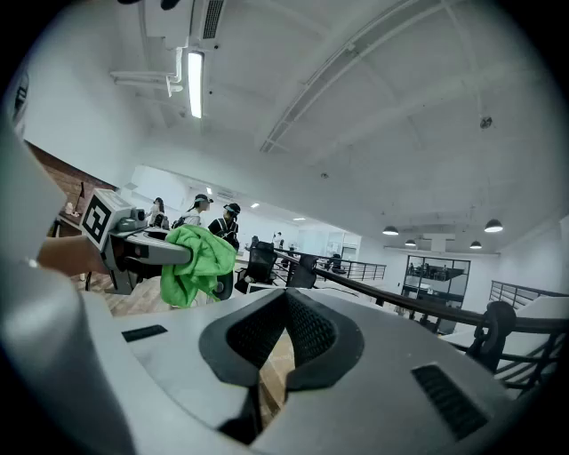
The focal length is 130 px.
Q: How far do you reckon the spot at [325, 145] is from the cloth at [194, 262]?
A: It's about 3.51 m.
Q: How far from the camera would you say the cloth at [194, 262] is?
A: Depth: 0.18 m.
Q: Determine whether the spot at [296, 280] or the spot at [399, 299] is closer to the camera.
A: The spot at [399, 299] is nearer the lens.
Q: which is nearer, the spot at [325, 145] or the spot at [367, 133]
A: That would be the spot at [367, 133].
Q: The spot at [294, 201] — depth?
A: About 4.04 m.
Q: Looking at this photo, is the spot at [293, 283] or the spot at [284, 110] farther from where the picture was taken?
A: It would be the spot at [284, 110].
